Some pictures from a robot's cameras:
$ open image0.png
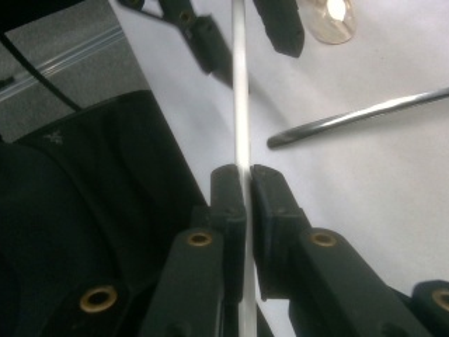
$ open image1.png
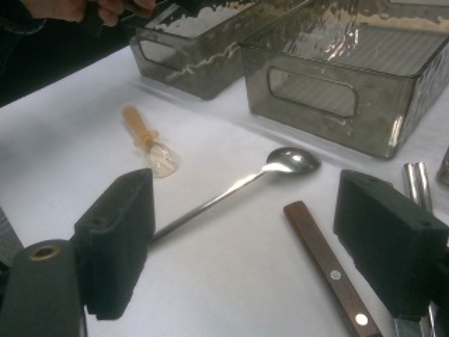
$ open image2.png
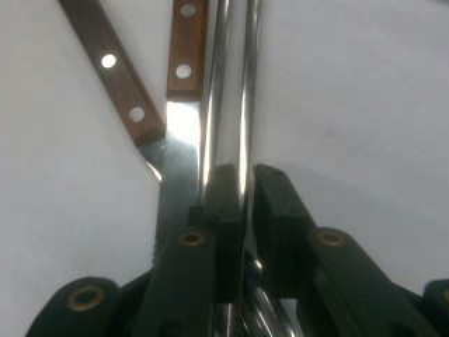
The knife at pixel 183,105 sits 11.7 centimetres from the camera.
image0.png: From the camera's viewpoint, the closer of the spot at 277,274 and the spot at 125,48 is the spot at 277,274.
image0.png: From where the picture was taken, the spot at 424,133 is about 17.2 centimetres away.
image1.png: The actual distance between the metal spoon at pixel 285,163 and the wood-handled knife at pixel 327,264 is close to 9.4 centimetres.
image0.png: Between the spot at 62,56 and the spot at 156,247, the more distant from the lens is the spot at 62,56.
